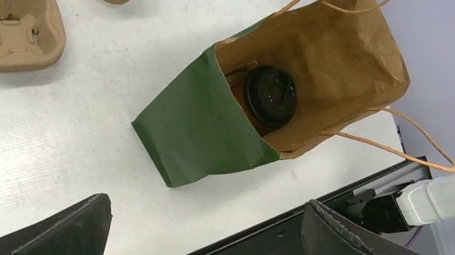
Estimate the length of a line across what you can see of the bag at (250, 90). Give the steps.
Physical size: about 30.9 cm
Opposite edges: (140, 113), (402, 59)
Size in the image = sqrt((402 - 140)^2 + (113 - 59)^2) = 268 px
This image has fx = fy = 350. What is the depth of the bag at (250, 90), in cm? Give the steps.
Distance = focal length * physical size / size in the image = 350 * 30.9 / 268 = 40.4 cm
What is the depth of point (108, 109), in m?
0.492
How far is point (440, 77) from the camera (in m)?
0.743
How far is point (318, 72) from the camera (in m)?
0.462
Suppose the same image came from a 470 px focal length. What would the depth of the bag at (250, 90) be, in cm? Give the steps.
Distance = focal length * physical size / size in the image = 470 * 30.9 / 268 = 54.2 cm
